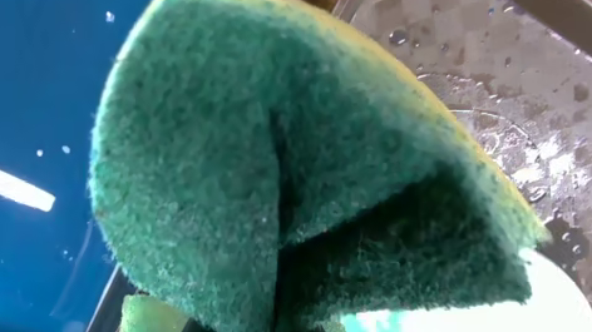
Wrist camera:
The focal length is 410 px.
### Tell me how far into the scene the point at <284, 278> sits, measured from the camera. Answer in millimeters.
71 mm.

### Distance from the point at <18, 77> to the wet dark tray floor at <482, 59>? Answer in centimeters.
Roughly 19.7 cm.

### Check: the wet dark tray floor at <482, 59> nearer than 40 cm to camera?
yes

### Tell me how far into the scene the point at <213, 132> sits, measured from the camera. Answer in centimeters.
Close to 6.4 cm.

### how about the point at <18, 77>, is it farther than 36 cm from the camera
no

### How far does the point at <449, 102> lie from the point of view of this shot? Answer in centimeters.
About 19.2 cm.

